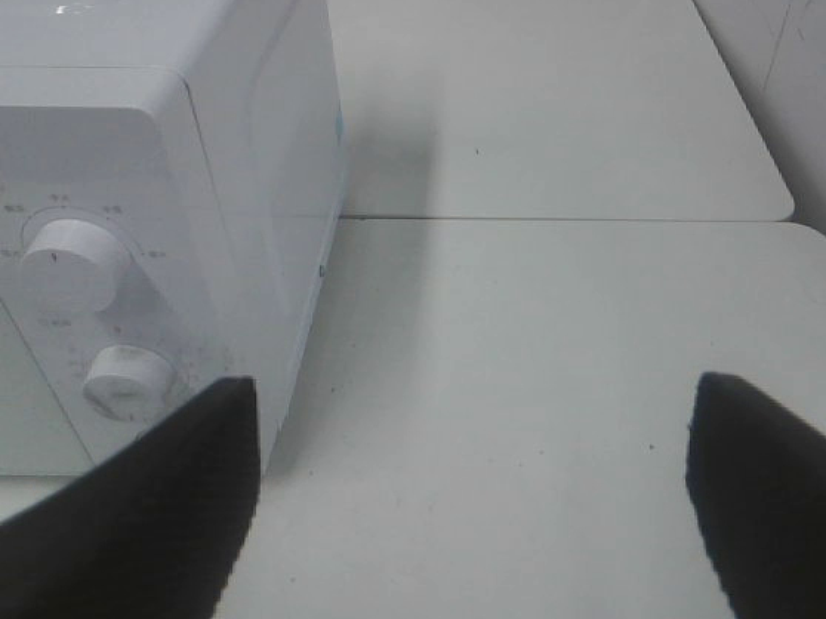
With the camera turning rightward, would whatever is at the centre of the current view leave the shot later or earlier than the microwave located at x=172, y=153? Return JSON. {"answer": "later"}
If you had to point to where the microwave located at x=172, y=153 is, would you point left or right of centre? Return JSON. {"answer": "left"}
